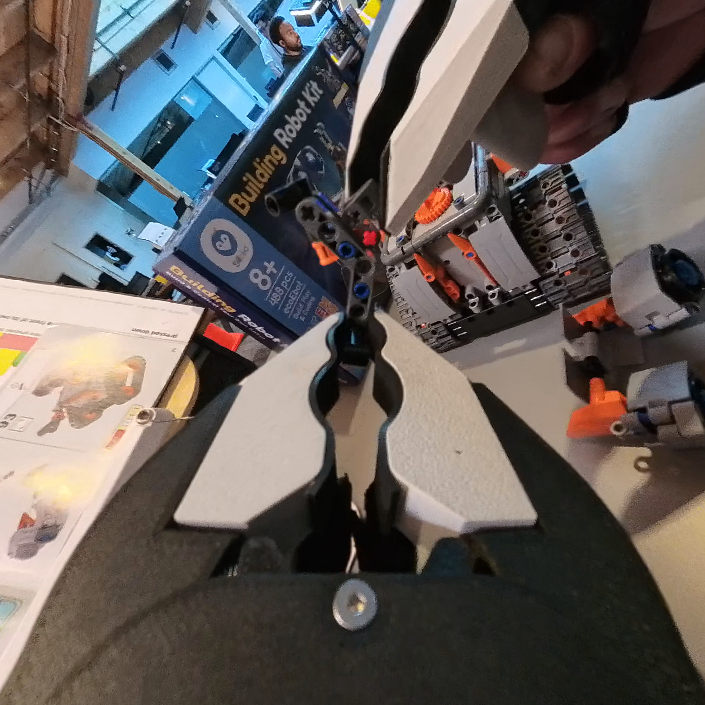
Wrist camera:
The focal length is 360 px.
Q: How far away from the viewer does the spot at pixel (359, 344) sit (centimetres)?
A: 12.7 centimetres.
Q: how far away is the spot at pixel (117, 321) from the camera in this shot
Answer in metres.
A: 0.329 metres.
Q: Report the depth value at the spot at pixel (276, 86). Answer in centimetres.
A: 440.9 centimetres.
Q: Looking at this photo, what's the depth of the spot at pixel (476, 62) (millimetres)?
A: 98 millimetres.
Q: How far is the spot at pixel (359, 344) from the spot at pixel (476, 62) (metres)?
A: 0.087 metres.
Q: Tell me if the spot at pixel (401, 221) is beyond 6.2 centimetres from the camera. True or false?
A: True.
